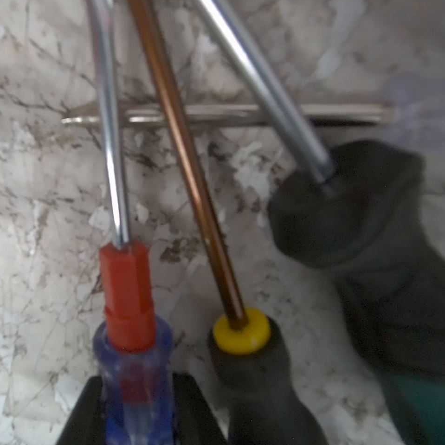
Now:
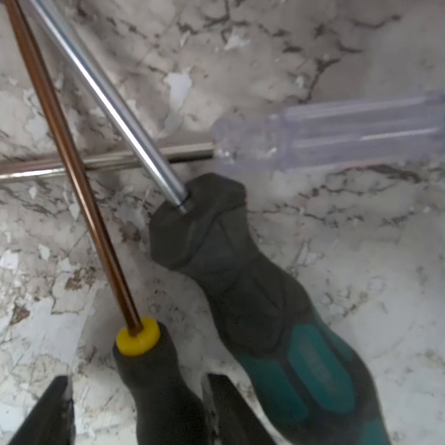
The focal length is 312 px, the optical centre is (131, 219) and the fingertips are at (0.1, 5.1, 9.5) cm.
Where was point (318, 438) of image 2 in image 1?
out of view
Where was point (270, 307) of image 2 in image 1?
out of view
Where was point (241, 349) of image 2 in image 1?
[407, 370]
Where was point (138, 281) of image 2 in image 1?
[248, 262]
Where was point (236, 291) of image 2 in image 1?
[408, 296]
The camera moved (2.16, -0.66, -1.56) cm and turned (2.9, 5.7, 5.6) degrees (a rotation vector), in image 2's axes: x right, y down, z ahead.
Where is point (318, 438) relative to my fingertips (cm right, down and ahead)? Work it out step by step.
Same point in image 1: out of view, so can't triangulate
Depth ≈ 8.3 cm
Right of the camera ≈ 5.0 cm
Down from the camera ≈ 5.4 cm
Offset = (right, down, depth) - fingertips = (5.0, 5.4, 8.3) - (0.1, 5.1, 9.5) = (4.9, 0.3, -1.2) cm
Would the fingertips close on that exact spot? maybe
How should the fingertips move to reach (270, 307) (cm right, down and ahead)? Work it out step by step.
Same point in image 1: out of view, so can't triangulate
Depth ≈ 8.1 cm
Right of the camera ≈ 3.6 cm
Down from the camera ≈ 2.1 cm
Offset = (right, down, depth) - fingertips = (3.6, 2.1, 8.1) - (0.1, 5.1, 9.5) = (3.5, -3.0, -1.4) cm
Would the fingertips close on that exact spot? no
